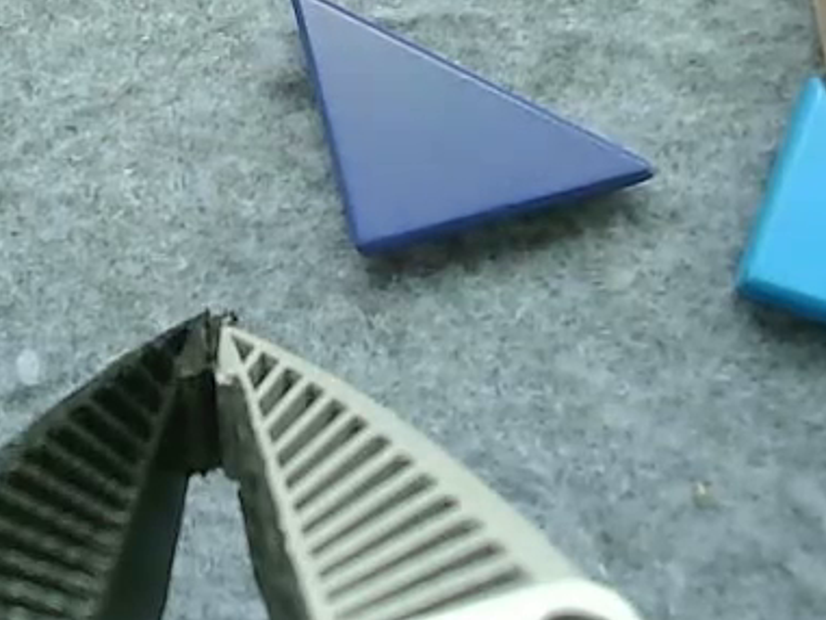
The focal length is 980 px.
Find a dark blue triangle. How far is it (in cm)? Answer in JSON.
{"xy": [441, 150], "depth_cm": 15.4}
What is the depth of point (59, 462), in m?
0.10
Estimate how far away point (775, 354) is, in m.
0.14
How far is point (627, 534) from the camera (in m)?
0.14
